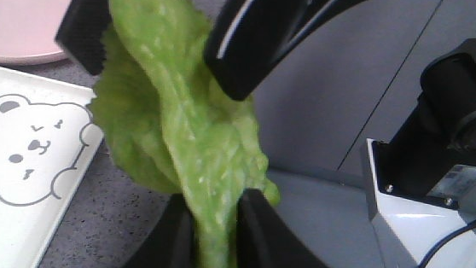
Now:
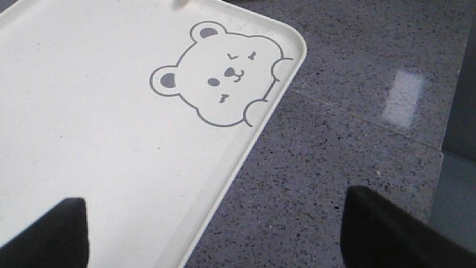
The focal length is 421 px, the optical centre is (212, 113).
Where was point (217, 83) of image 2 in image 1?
[19, 159]
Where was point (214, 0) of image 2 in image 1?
[14, 72]
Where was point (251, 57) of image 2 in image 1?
[57, 126]
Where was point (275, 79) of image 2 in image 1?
[84, 145]
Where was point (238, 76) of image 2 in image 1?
[44, 147]
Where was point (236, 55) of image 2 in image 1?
[41, 126]
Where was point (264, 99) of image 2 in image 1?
[73, 167]
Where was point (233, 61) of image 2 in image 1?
[38, 133]
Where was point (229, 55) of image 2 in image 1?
[34, 126]
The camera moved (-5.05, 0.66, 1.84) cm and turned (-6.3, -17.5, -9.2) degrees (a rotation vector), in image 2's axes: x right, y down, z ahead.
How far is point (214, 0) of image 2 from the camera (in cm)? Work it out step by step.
Same point in image 1: (14, 72)
Lens distortion: small
With the camera's turn undone = (14, 72) rotated by (6.3, 17.5, 9.2) degrees = (164, 11)
Disparity in x = 164 - 214 = -50 px
Pixels from centre = 164 - 212 = -48 px
Depth = (focal length · move right - pixels from centre · move ahead) / disparity = (421 · (-5.05) - (-48) · 1.84) / (-50) = (-2126.05 - (-88.32)) / (-50) = -2037.73 / (-50) = 40.8 cm
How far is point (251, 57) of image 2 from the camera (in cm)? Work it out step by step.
Same point in image 1: (57, 126)
Lens distortion: small
With the camera's turn undone = (57, 126) rotated by (6.3, 17.5, 9.2) degrees = (195, 66)
Disparity in x = 195 - 251 = -56 px
Pixels from centre = 195 - 212 = -17 px
Depth = (focal length · move right - pixels from centre · move ahead) / disparity = (421 · (-5.05) - (-17) · 1.84) / (-56) = (-2126.05 - (-31.28)) / (-56) = -2094.77 / (-56) = 37.4 cm
